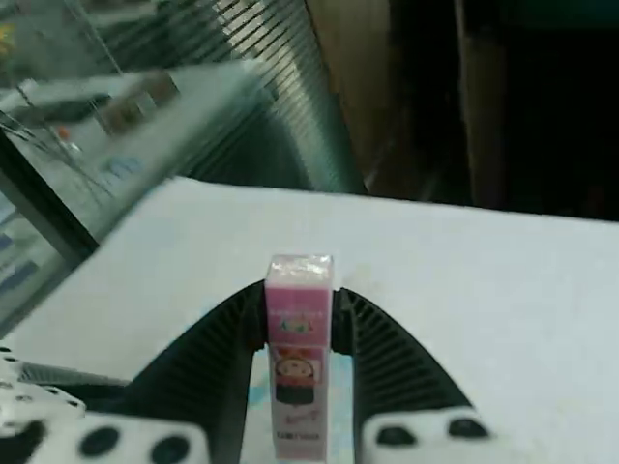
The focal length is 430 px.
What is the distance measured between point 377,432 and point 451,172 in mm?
1775

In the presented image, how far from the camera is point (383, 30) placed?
133.3 cm

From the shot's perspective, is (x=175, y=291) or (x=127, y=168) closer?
(x=175, y=291)

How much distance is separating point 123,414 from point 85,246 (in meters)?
0.710

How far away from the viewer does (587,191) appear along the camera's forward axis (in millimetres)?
1072

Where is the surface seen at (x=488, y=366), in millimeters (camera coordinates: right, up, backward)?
(148, -117, -380)

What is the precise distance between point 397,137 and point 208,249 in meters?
1.067

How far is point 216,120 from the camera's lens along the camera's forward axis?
2.979ft

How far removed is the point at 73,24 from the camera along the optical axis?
640 millimetres

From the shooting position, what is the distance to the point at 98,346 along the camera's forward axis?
1.784 ft

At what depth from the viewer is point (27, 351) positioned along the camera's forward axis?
1.886ft

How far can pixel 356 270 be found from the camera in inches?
20.16

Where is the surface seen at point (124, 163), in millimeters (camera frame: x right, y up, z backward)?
(-338, 118, -761)

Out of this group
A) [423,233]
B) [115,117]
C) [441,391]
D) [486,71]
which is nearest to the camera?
[441,391]

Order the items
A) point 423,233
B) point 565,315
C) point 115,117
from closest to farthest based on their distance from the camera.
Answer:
1. point 565,315
2. point 423,233
3. point 115,117

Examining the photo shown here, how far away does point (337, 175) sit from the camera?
1279 mm

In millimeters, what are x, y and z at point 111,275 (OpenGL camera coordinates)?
(-305, -65, -645)

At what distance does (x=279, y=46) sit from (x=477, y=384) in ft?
2.846

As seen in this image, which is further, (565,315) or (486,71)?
(486,71)

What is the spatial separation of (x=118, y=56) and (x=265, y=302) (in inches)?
28.54

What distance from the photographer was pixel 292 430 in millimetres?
154

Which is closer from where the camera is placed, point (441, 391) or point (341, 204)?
point (441, 391)

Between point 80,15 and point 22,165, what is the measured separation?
9.45 inches
